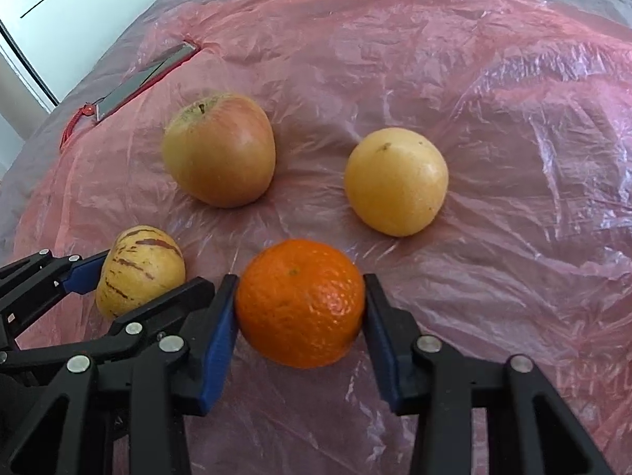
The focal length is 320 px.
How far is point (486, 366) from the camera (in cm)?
6.7
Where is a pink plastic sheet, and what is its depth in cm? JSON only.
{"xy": [534, 188], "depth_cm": 13.0}
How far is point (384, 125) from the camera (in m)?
0.183
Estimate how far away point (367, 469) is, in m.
0.091
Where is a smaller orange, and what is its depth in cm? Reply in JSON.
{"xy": [301, 292], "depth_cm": 9.5}
